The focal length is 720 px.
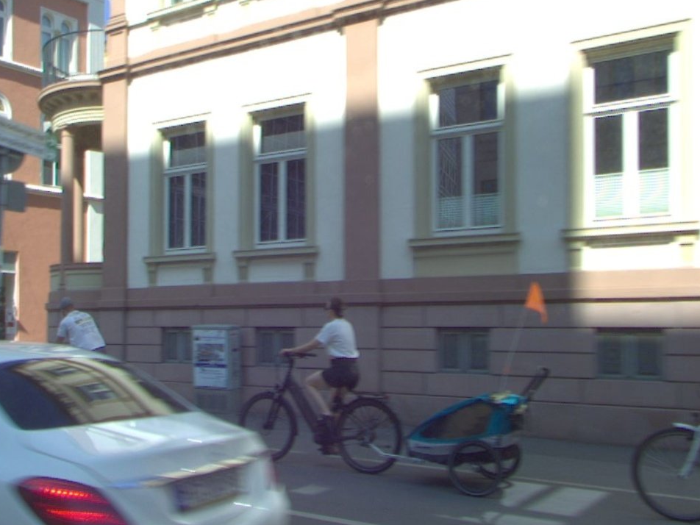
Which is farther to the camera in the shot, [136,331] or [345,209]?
[136,331]

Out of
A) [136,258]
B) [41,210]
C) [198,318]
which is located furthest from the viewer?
[41,210]

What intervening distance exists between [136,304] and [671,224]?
8419mm

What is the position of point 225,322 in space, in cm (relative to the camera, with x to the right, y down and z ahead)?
(-205, 94, 1167)

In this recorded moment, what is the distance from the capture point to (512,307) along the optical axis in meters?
9.67

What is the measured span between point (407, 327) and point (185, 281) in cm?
413

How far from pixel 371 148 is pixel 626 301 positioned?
3.99m

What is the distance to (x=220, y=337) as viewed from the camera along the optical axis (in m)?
11.2

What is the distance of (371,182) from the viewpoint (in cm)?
1064

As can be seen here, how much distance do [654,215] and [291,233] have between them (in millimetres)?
5179

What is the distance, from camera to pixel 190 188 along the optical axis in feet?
40.9

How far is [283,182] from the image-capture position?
11616 mm

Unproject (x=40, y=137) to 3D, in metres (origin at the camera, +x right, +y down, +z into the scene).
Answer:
(-3.47, -1.36, 7.87)

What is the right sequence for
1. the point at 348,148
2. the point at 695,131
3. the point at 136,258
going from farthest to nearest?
the point at 136,258, the point at 348,148, the point at 695,131

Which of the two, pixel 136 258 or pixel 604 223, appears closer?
pixel 604 223

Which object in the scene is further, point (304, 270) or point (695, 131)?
point (304, 270)

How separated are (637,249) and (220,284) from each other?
6.18m

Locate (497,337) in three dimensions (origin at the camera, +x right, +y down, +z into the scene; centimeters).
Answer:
(192, 95, 973)

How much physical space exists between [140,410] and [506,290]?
656 centimetres

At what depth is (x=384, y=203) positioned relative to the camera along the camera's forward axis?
1063 centimetres

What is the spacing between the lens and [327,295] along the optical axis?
428 inches

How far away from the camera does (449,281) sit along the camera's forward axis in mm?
10077

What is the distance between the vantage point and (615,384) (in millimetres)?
9063
